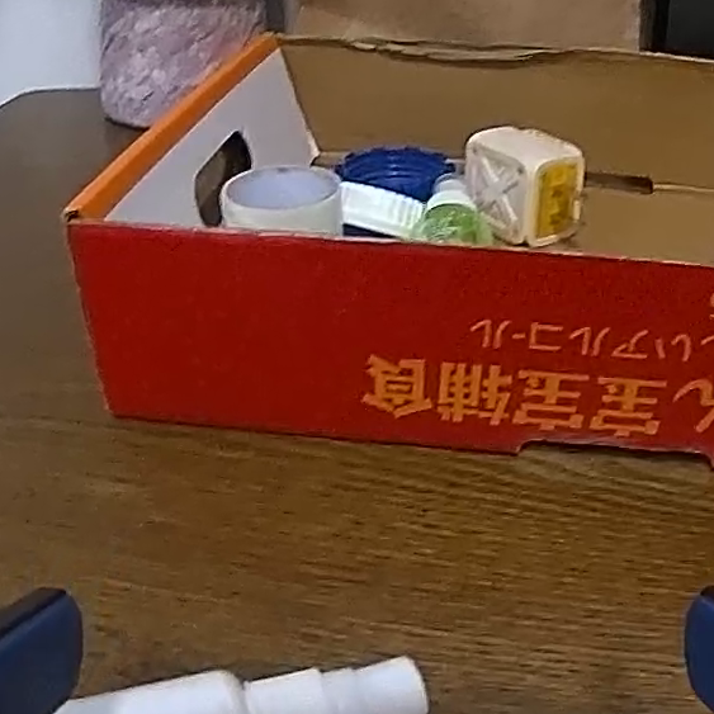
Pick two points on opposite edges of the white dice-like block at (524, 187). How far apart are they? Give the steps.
True size ≈ 5.1 cm
Edges: (467, 187), (584, 187)
Apparent size = 584 - 467 = 117 px
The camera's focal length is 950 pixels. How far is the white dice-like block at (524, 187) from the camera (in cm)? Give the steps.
Distance = focal length × true size / apparent size = 950 × 5.1 / 117 = 41.4 cm
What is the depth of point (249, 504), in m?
0.268
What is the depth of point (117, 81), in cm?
53.8
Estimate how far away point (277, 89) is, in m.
0.441
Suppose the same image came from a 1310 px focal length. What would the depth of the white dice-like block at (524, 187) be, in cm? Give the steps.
Distance = focal length × true size / apparent size = 1310 × 5.1 / 117 = 57.1 cm
